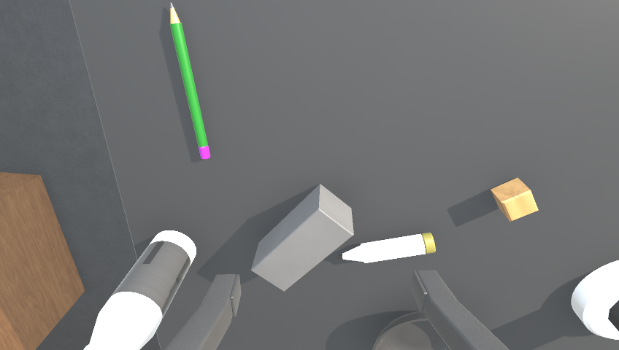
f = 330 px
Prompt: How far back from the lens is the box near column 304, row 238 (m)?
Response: 0.254 m

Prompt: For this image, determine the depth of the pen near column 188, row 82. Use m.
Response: 0.231 m

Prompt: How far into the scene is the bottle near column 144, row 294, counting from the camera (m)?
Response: 0.244 m

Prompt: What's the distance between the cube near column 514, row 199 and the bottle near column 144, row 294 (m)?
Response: 0.287 m

